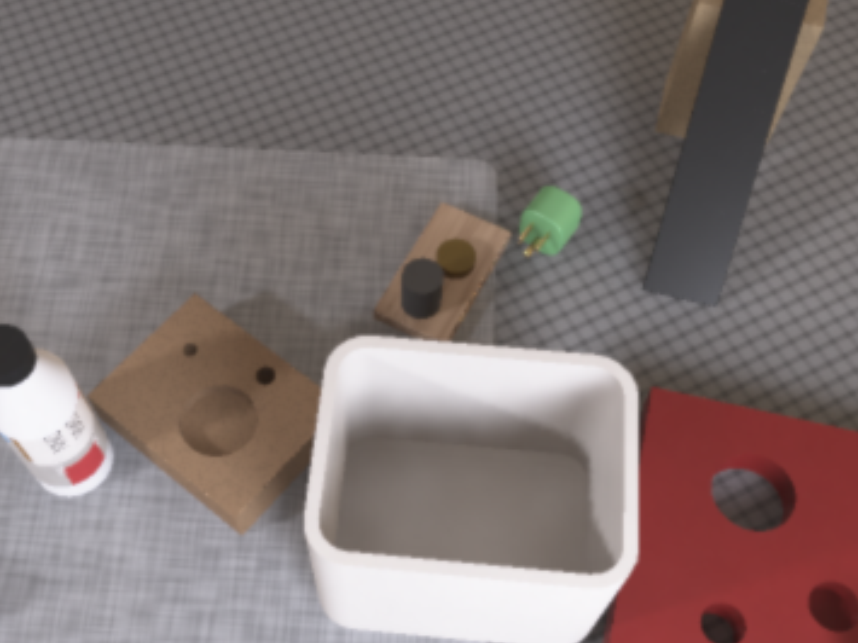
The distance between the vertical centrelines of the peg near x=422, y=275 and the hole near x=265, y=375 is 11.6 cm.
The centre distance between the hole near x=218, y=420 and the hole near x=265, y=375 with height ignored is 4.0 cm.
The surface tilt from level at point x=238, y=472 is 0°.
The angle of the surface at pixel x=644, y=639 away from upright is 90°.
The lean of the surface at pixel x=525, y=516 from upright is 90°.
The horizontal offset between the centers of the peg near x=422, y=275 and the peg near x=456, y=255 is 3.8 cm.
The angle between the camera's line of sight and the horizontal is 59°.
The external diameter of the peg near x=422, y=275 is 2.6 cm.
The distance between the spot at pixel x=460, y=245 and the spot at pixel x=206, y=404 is 19.7 cm.
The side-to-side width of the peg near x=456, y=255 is 2.6 cm.
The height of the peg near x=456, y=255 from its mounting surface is 0.9 cm.
